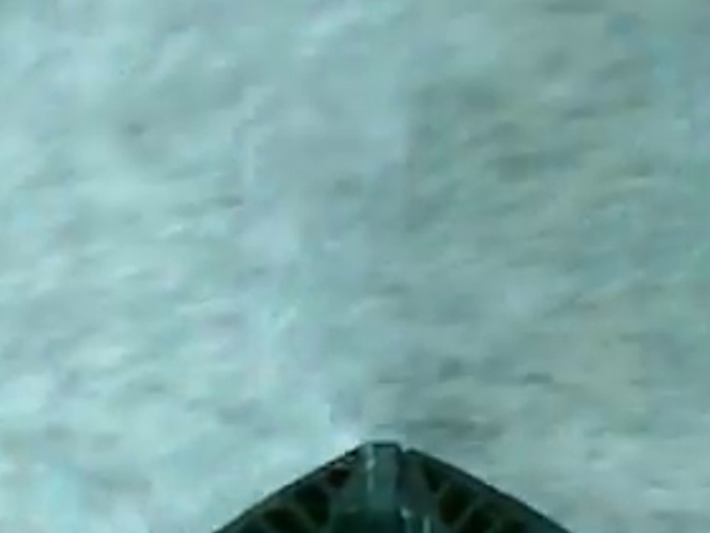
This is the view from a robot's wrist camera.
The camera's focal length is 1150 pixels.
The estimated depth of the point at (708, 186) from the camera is 114 mm.
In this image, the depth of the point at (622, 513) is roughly 133 mm.
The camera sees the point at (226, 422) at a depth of 131 mm.
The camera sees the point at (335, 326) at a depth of 124 mm.
